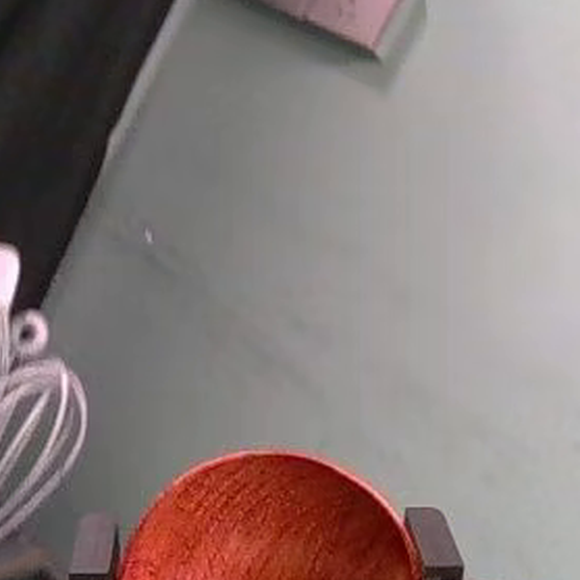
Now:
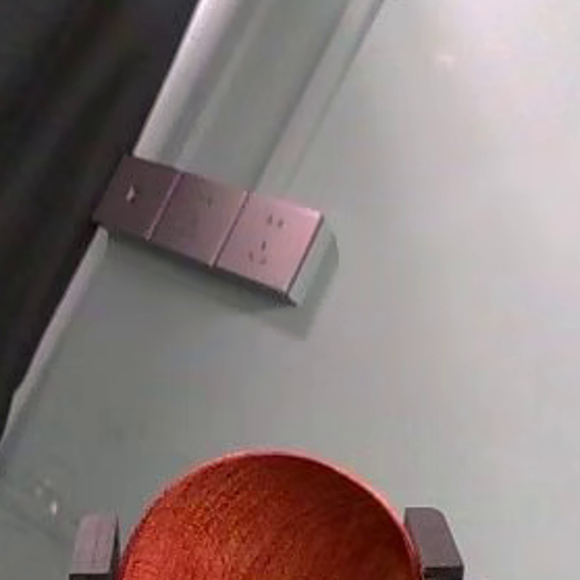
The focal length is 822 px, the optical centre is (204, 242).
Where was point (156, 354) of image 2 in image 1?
[243, 101]
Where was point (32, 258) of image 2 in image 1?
[125, 4]
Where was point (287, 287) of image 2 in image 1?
[373, 44]
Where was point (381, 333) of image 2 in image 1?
[460, 92]
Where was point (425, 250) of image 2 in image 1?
[513, 10]
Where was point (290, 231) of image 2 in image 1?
out of view
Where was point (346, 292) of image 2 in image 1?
[430, 49]
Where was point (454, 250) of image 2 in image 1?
[543, 12]
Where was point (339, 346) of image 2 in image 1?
[418, 102]
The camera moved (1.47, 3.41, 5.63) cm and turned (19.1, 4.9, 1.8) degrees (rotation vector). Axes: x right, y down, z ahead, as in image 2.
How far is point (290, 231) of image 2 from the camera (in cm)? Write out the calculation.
Match in image 1: out of view, so can't triangulate
Depth ≈ 79.8 cm
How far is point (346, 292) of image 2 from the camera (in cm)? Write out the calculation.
Match in image 1: (430, 49)
Lens distortion: small
Corrected for the turn = (430, 49) rotated by (-19.1, -4.9, -1.8) degrees = (350, 322)
Disparity in y = 322 - 292 = 30 px
Pixels from centre = 322 - 242 = 80 px
Depth = (focal length · move down - pixels from centre · move ahead) / disparity = (822 · 3.41 - 80 · 5.63) / 30 = (2803.02 - 450.4) / 30 = 2352.62 / 30 = 78.4 cm
